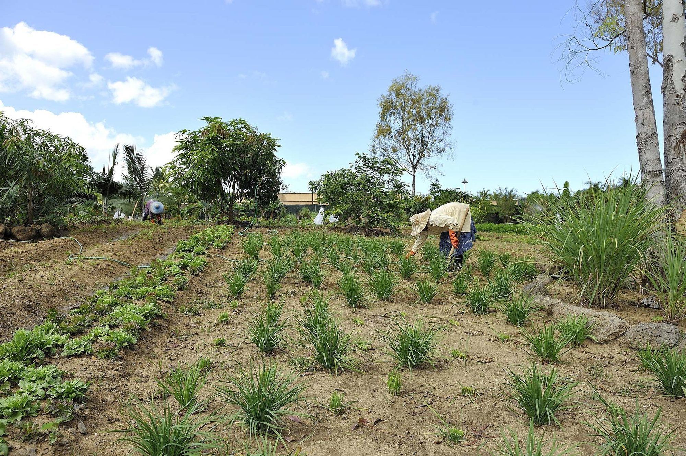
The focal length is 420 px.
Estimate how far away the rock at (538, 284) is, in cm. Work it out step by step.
Endpoints: (525, 293), (549, 276)
True size ~ 34.4 cm
Size in the image = sqrt((549 - 525)**2 + (293 - 276)**2) = 29 px
Distance = focal length * true size / size in the image = 420 * 34.4 / 29 = 498.2 cm
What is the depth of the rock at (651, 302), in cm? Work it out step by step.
Endpoints: (640, 303), (661, 306)
True size ~ 21.4 cm
Size in the image = sqrt((661 - 640)**2 + (306 - 303)**2) = 21 px
Distance = focal length * true size / size in the image = 420 * 21.4 / 21 = 428.0 cm
